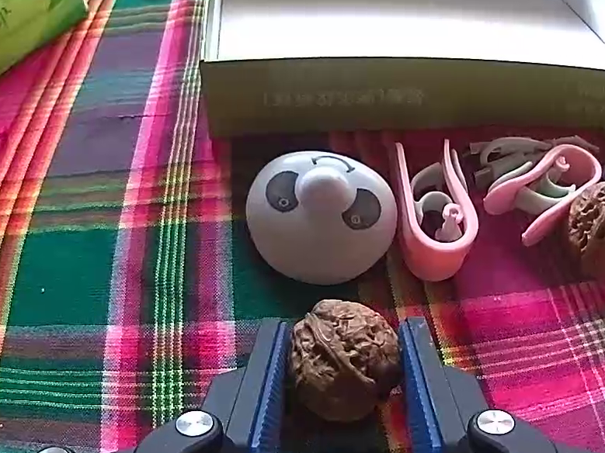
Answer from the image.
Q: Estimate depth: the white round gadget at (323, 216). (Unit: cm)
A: 13.6
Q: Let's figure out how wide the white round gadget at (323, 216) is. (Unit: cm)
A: 4.5
